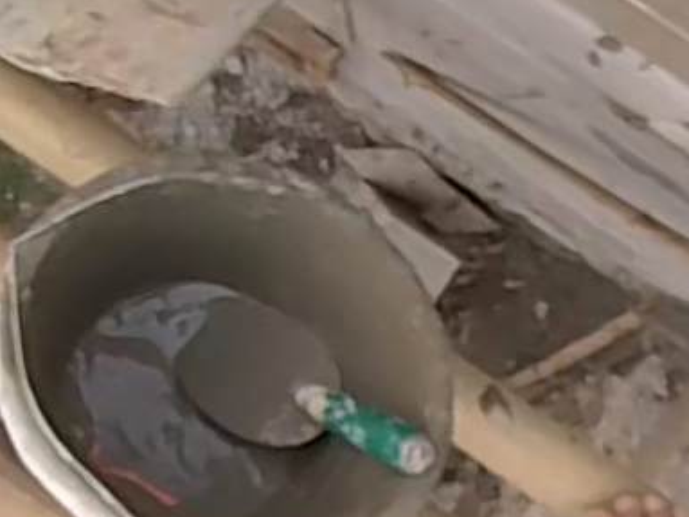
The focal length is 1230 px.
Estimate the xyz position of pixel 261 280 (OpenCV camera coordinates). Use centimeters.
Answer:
(-6.1, 1.6, 89.5)

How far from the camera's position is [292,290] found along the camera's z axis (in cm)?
88.2

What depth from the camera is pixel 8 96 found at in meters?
0.924

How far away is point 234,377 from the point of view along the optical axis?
0.954m

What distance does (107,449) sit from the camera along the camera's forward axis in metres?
0.920

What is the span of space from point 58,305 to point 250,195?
201 millimetres

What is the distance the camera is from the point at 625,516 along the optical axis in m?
0.939

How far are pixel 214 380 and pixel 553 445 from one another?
0.855 ft

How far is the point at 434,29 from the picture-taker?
112.4cm

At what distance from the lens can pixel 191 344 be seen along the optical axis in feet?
3.108

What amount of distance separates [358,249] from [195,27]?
182 millimetres

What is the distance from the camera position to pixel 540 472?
950mm

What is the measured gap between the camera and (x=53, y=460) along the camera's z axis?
71.1cm

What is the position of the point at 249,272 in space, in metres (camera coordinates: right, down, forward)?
(-0.070, 0.010, 0.896)

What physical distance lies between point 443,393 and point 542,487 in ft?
0.644

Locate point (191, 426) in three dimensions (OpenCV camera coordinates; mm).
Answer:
(-117, 127, 938)

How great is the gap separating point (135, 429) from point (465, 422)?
24.9 centimetres
